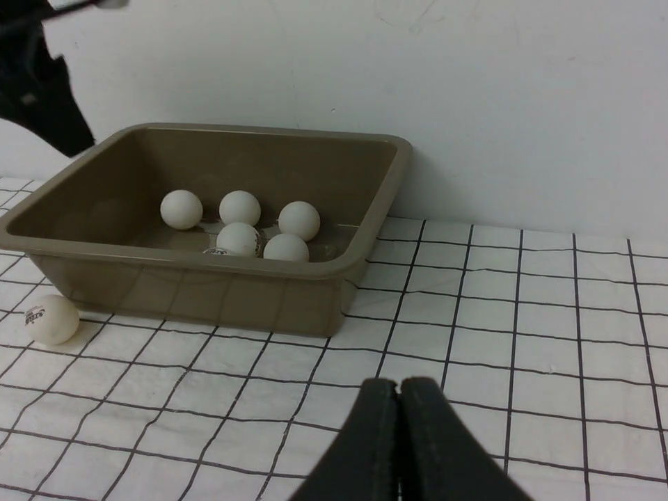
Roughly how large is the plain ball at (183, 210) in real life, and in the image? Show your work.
Real size ≈ 4.1 cm
Edges: (160, 210), (202, 210)
Size in pixels = 202 - 160 = 42 px
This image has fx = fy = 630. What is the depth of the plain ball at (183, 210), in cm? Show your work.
Depth = focal length × real size / size in pixels = 630 × 4.1 / 42 = 61.5 cm
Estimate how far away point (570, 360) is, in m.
0.471
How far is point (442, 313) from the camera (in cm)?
52.3
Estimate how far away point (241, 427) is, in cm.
43.1
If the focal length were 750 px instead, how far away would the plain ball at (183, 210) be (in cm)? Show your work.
Depth = focal length × real size / size in pixels = 750 × 4.1 / 42 = 73.2 cm
